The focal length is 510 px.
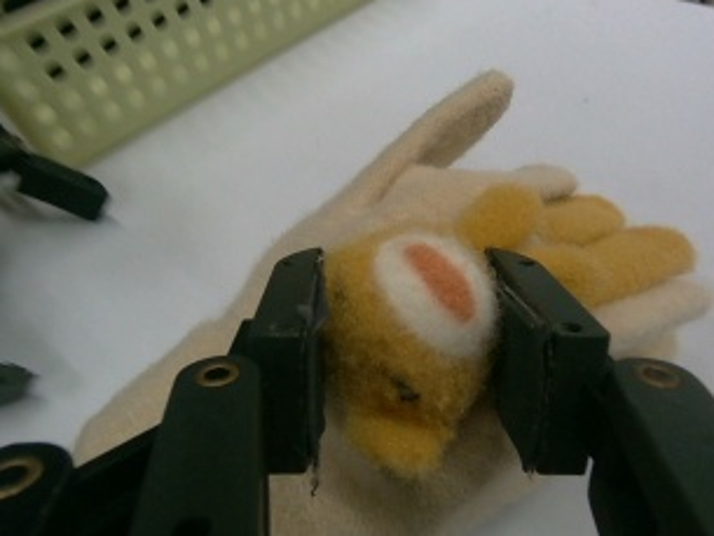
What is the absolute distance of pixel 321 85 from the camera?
0.309 meters

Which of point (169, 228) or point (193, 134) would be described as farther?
point (193, 134)

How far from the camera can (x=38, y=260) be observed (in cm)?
24.6

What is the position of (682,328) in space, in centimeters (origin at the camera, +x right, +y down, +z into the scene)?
(12.0, 2.2, 18.7)

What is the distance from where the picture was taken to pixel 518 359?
3.07 inches

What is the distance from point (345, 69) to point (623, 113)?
16.3 centimetres

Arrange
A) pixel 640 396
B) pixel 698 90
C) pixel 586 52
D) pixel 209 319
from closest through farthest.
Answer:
pixel 640 396 < pixel 209 319 < pixel 698 90 < pixel 586 52

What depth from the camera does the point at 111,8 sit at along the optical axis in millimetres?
249

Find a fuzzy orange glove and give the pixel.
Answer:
[427,321]

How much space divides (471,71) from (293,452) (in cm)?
28.1

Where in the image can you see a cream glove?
(413, 193)

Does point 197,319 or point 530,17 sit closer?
point 197,319

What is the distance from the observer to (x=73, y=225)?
0.258 meters

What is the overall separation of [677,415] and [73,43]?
0.939 feet

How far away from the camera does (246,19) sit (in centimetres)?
30.5

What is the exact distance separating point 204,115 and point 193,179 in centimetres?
5.5

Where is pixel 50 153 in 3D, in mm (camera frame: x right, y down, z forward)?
(-162, -61, 266)

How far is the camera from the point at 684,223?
216mm

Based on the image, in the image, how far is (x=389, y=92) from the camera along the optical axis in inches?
11.71
